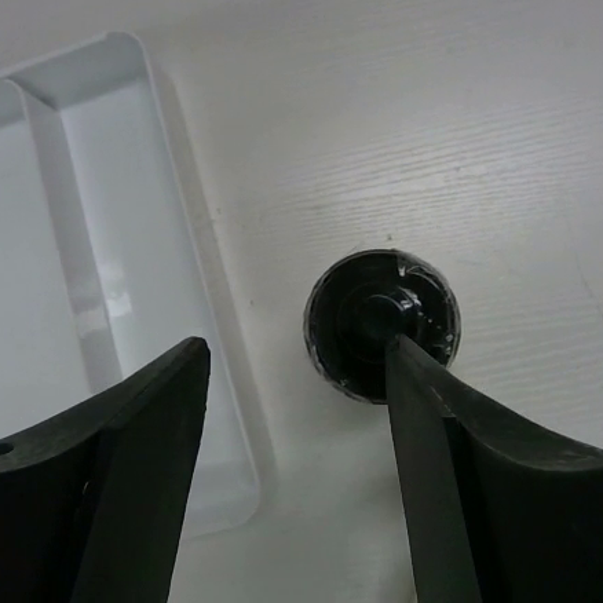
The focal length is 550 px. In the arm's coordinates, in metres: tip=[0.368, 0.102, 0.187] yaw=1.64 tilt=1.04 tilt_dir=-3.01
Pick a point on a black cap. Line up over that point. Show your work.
Black cap: at (369, 321)
Where the gripper would land: (317, 352)
Offset right in the picture ≈ 0.020 m
Offset up in the picture ≈ 0.011 m
Picture right, in the arm's axes = (cos(yaw), sin(yaw)) = (cos(1.64), sin(1.64)) = (-0.069, 0.998)
Picture up, in the arm's axes = (-sin(yaw), cos(yaw)) = (-0.998, -0.069)
Move = offset right × picture right + offset up × picture up = 0.020 × (-0.069, 0.998) + 0.011 × (-0.998, -0.069) = (-0.012, 0.019) m
Goal = tip + move = (0.368, 0.102) + (-0.012, 0.019) = (0.356, 0.121) m
Length of the move = √((-0.012)² + 0.019²) = 0.022 m
Lined up before moving (within 0.02 m)? 0.022 ≥ 0.02, so no
